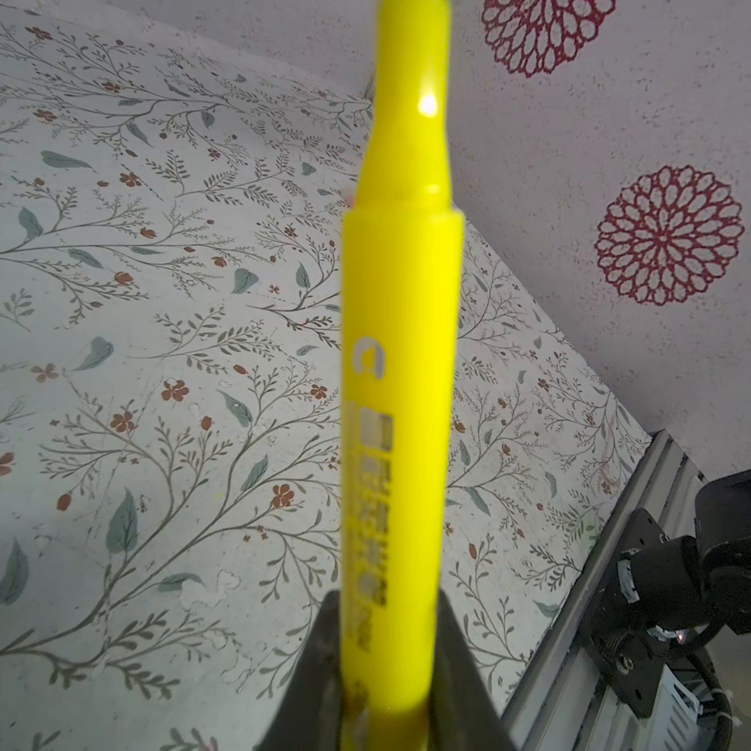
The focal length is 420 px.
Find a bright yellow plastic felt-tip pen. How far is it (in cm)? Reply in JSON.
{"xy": [404, 225], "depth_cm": 4.9}
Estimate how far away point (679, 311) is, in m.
0.579
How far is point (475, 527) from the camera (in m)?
0.344
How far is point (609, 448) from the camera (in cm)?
52.0
